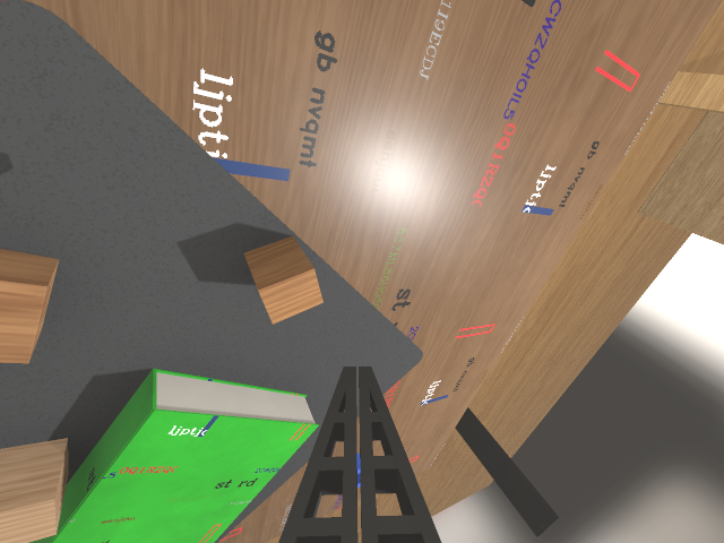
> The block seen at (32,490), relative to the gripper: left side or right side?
left
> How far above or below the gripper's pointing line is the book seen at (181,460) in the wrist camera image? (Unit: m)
0.136 m down
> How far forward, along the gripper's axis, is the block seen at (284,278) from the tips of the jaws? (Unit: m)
~0.068 m
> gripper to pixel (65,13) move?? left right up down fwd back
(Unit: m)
0.106 m left, 0.116 m up, 0.065 m forward
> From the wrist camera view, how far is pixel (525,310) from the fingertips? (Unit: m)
~0.377 m
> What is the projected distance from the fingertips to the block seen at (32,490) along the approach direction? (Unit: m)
~0.022 m
